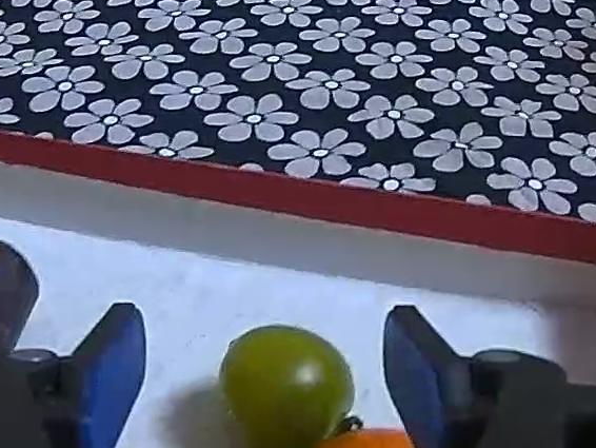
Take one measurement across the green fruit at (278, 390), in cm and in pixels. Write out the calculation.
Actual size ≈ 3.0 cm
Endpoints: (238, 423), (332, 346)
Apparent size = √((332 - 238)² + (423 - 346)²) = 122 px
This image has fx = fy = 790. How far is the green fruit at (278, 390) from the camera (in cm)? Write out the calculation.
Distance = focal length × actual size / apparent size = 790 × 3.0 / 122 = 19.4 cm
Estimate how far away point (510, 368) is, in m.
0.090
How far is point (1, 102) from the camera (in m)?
0.362
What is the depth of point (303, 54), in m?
0.402
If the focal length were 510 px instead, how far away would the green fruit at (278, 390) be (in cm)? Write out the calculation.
Distance = focal length × actual size / apparent size = 510 × 3.0 / 122 = 12.5 cm
